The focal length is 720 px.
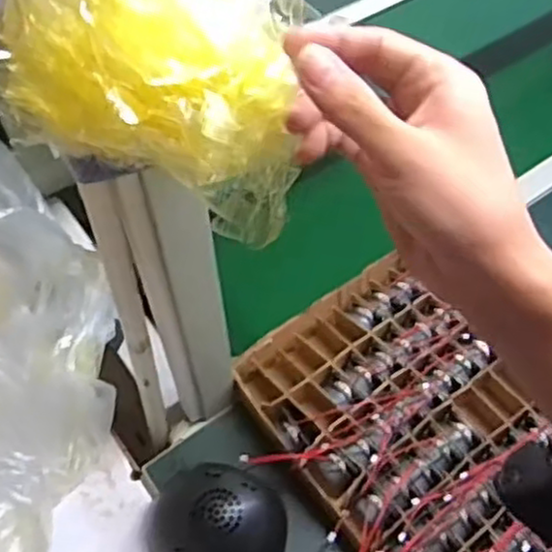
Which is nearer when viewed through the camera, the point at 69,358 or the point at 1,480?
the point at 1,480

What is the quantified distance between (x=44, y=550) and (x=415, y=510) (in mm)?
324

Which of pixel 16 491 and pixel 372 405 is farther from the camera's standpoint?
pixel 372 405

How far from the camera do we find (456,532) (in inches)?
26.44

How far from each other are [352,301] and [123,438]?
290 millimetres

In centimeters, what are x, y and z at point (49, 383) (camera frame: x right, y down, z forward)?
(-21.7, 10.3, 71.9)

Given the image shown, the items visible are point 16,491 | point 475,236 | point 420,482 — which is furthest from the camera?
point 420,482

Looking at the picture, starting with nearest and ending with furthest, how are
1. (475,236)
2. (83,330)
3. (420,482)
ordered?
(475,236) < (420,482) < (83,330)

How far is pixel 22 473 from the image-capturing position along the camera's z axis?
612 mm

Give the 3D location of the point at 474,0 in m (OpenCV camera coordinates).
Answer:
(0.384, -0.535, 1.331)

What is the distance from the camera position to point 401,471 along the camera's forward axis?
704 millimetres

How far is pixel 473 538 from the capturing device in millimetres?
667

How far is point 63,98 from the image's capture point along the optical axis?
33.1cm

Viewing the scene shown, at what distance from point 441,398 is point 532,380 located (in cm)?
44.8

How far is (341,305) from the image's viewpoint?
834mm

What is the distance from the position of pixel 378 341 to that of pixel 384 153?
21.05 inches

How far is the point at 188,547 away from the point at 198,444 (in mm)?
132

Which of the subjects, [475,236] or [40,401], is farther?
[40,401]

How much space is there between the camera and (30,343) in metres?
0.760

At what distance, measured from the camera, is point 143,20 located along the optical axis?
30.4cm

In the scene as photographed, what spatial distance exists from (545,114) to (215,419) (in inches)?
29.54

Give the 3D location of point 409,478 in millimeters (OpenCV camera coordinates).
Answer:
(130, 196, 701)

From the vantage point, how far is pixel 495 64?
1.195m
